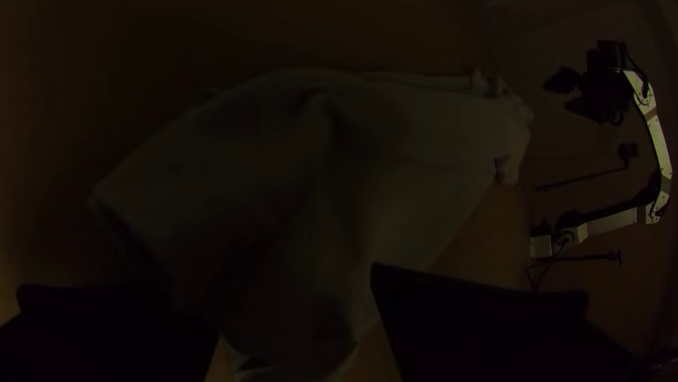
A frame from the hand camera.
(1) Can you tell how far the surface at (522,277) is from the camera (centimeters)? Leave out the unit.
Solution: 48.6
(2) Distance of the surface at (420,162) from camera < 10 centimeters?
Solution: No.
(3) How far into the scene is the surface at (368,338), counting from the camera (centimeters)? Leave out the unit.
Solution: 16.3
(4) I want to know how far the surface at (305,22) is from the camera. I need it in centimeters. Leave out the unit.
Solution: 17.8
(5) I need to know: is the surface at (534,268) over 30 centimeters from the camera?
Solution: Yes.
